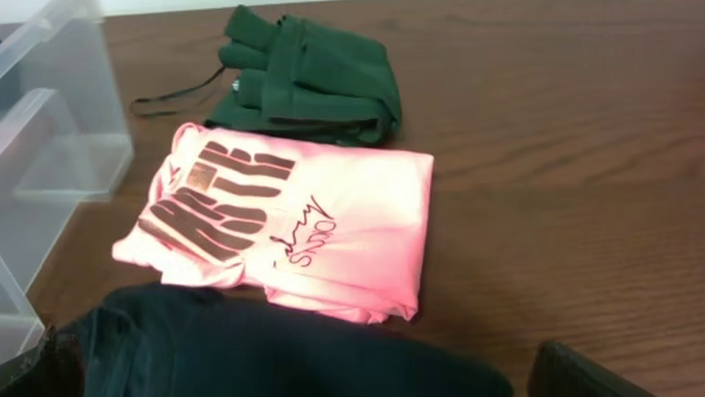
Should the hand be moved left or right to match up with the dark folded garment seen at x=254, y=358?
Left

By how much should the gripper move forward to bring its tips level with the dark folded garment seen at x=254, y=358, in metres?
0.089 metres

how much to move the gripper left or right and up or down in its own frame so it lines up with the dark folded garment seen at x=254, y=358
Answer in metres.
Left by 0.024 metres, down by 0.078 metres

